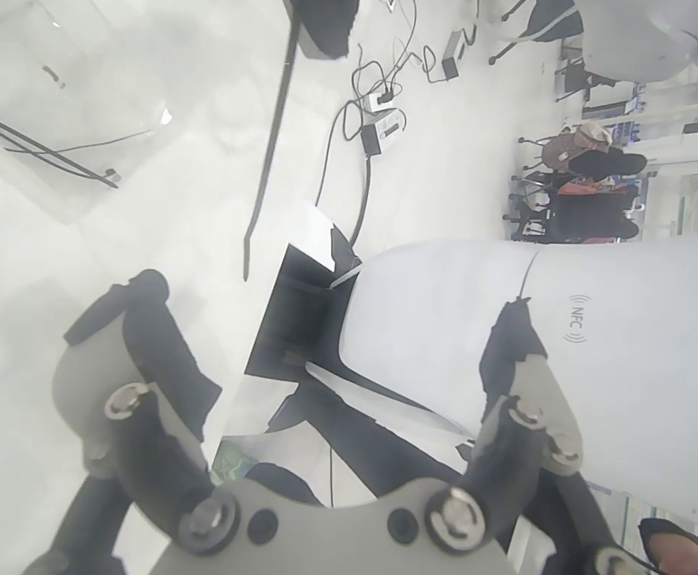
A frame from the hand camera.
Operator: How far does pixel (x=342, y=221) lie from the point of view of this shot?
A) 148cm B) 586cm C) 234cm D) 370cm
Robot: A)
Operator: Pixel (x=675, y=205) closer than pixel (x=102, y=403)?
A) No B) Yes
Robot: A)
Operator: What's the depth of pixel (x=272, y=38) in this frame?
A) 32cm B) 66cm
Robot: A)
Operator: For pixel (x=184, y=493) and pixel (x=532, y=184), which is farther from the camera?
A) pixel (x=532, y=184) B) pixel (x=184, y=493)
Robot: A)
Operator: Tell me how far into the scene pixel (x=277, y=7) sits, measured from the camera.
A) 150cm B) 69cm C) 32cm D) 326cm
Robot: C)
